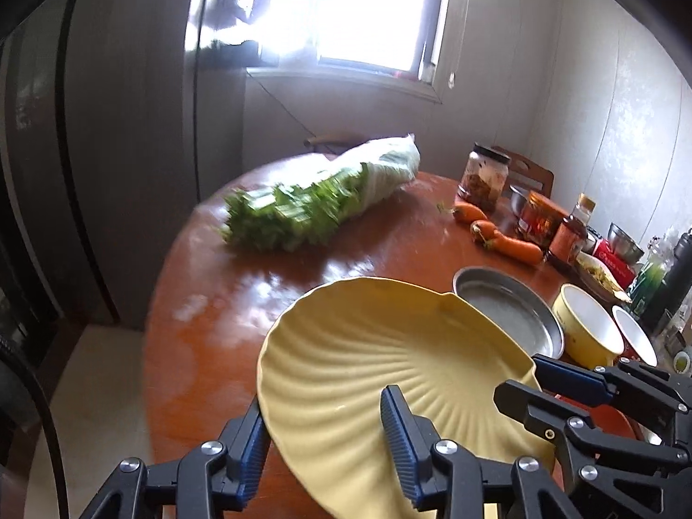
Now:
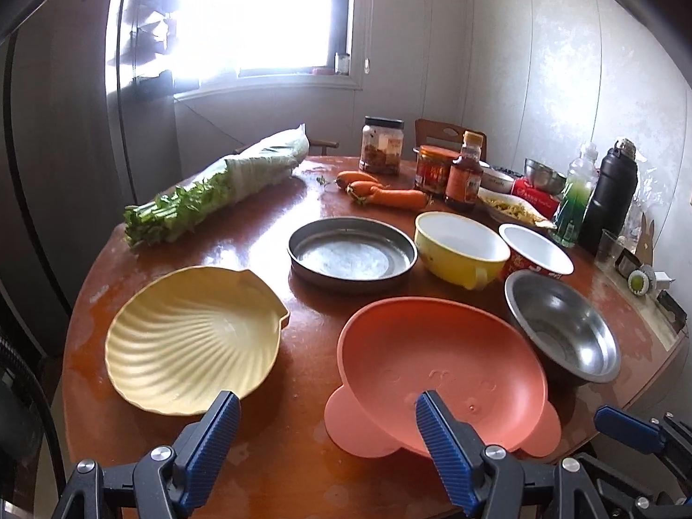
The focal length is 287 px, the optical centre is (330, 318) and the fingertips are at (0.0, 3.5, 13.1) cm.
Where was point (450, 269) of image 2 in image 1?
[589, 355]
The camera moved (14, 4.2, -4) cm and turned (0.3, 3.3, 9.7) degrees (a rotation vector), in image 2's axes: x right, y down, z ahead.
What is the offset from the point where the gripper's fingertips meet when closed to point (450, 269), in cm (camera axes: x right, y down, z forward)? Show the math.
Match in image 1: (589, 355)
Lens distortion: too large to triangulate
Depth by eye ≈ 26.2 cm
Right of the camera ≈ 11.8 cm
Down from the camera ≈ -4.9 cm
From the fingertips = (right, down, depth) - fingertips = (11.8, -4.9, 26.2) - (0.0, 3.5, 13.1) = (11.8, -8.4, 13.1) cm
If I closed now, would that point be between the fingertips? no
